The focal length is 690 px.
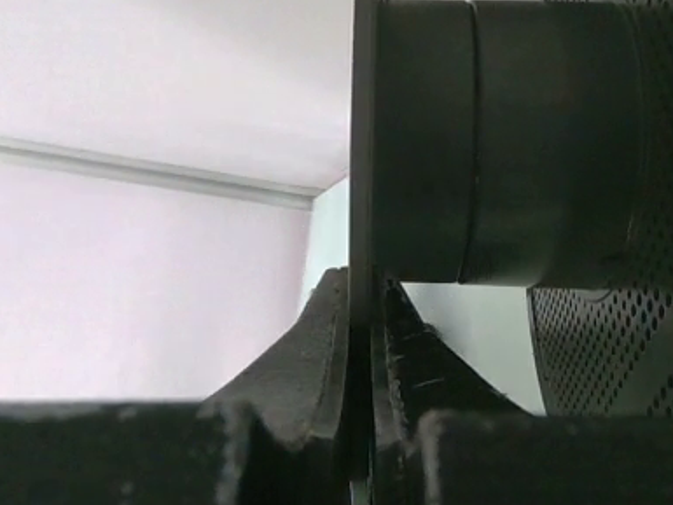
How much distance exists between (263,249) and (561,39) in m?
0.852

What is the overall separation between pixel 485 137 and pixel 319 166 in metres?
0.659

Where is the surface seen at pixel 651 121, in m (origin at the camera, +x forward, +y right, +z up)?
(0.154, 0.073, 0.030)

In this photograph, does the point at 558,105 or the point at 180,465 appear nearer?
the point at 180,465

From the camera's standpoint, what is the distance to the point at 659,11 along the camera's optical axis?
0.147m

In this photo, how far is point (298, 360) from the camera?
0.094 m

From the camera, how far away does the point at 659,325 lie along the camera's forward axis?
0.151 m

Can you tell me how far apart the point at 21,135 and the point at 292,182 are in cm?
36.4

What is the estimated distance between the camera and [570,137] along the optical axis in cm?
16.0

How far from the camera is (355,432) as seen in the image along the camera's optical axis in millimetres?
94

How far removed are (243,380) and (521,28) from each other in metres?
0.122

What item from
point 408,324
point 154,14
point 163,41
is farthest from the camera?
point 163,41

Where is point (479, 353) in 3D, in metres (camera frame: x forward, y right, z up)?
(0.348, 0.073, -0.051)

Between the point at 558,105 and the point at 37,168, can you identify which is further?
the point at 37,168

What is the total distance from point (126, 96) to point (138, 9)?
230mm

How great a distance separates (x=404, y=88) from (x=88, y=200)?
0.870m

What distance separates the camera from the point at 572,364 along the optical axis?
0.666 feet

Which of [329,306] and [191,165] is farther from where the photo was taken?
[191,165]

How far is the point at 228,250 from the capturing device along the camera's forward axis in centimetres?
99.0

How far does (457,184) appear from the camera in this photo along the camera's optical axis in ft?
0.538

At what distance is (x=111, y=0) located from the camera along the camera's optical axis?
1.330 ft

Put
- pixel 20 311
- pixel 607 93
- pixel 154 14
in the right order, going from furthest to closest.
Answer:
pixel 20 311, pixel 154 14, pixel 607 93

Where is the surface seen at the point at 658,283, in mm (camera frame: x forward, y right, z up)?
(151, 73, -7)
